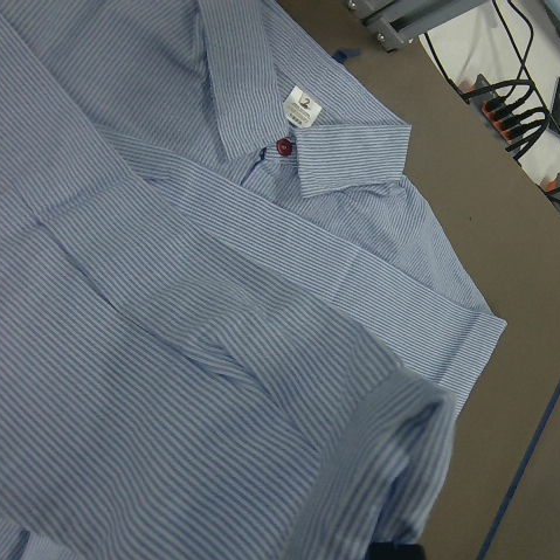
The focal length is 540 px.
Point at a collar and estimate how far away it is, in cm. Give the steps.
Pixel: (336, 146)
Edges: (207, 39), (365, 185)
Size in pixels = sqrt((365 - 207)**2 + (185 - 39)**2) = 215 px
Actual size ~ 15.0 cm
Distance from the camera = focal length * actual size / size in pixels = 540 * 15.0 / 215 = 37.7 cm
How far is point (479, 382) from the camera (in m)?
0.521
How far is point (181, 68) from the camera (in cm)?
35.3
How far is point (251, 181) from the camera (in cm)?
38.2
